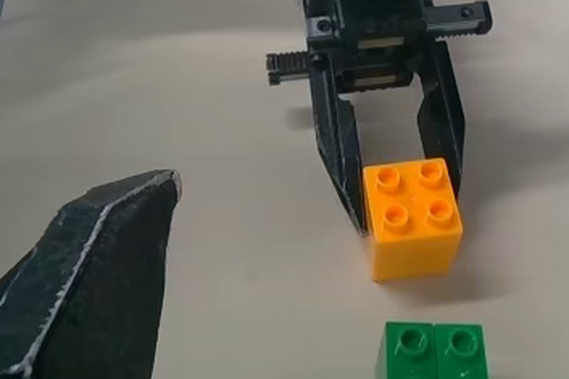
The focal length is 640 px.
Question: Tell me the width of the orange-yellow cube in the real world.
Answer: 3.0 cm

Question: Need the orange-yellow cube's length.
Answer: 4.3 cm

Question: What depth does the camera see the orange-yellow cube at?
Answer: 22.4 cm

